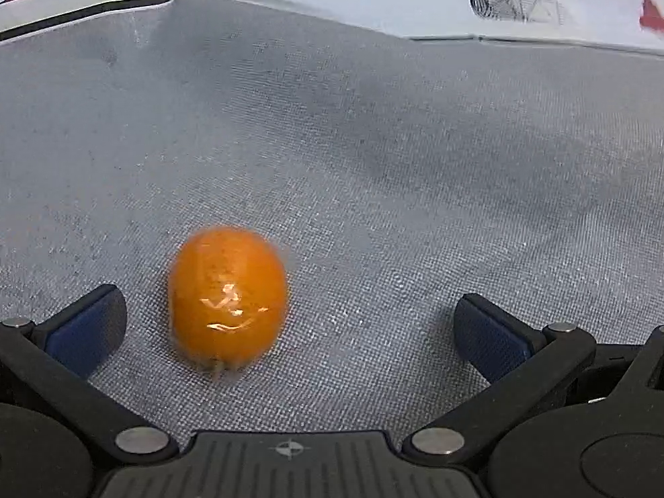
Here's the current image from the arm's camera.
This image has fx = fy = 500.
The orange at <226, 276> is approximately 31 millimetres in width.
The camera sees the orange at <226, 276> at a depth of 127 millimetres.
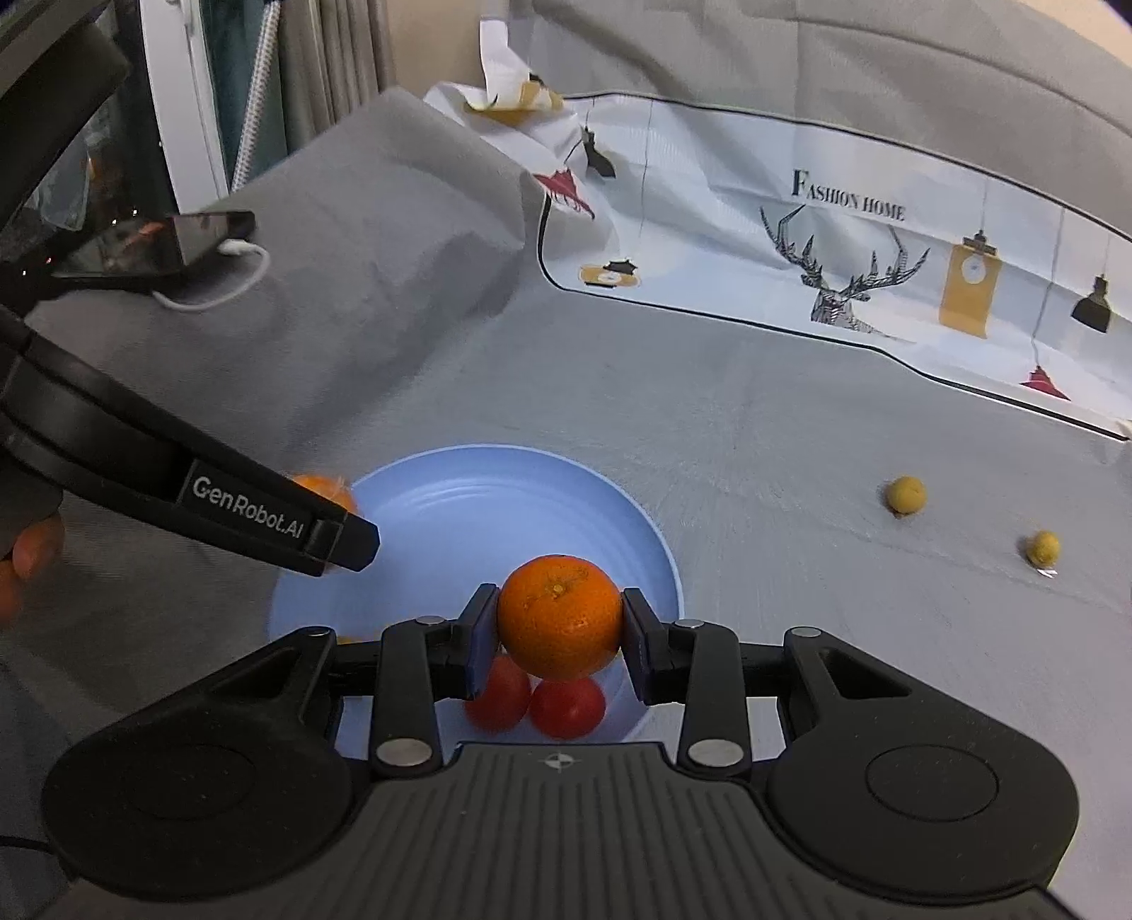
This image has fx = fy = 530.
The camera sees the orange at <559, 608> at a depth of 120 millimetres.
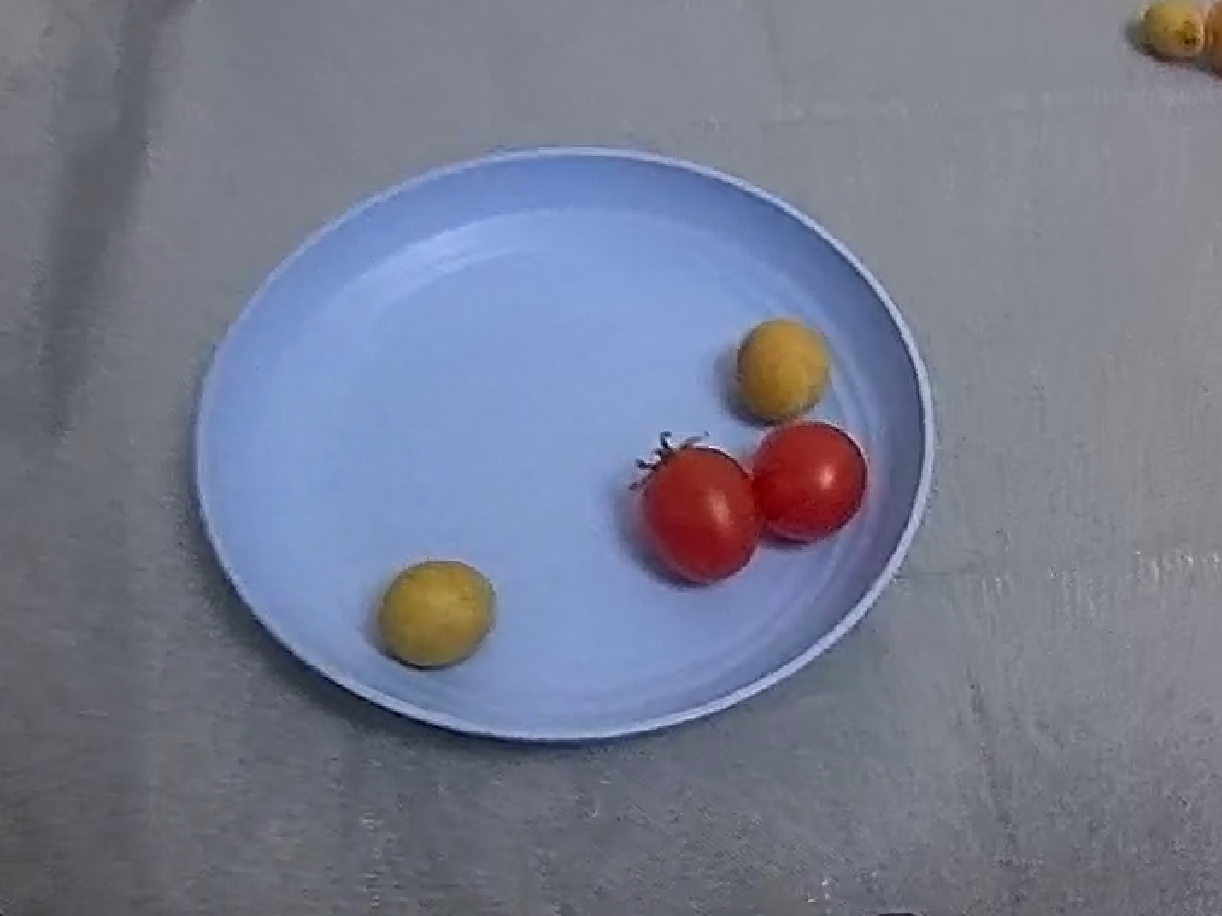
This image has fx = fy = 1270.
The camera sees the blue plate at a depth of 362 millimetres.
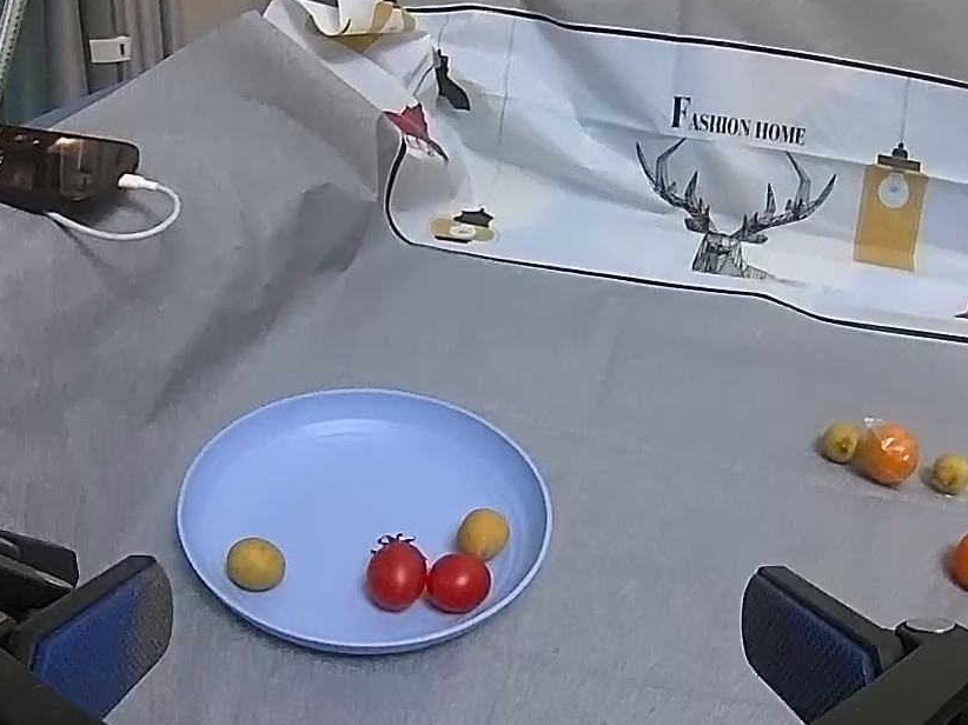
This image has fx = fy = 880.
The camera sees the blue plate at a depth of 501 millimetres.
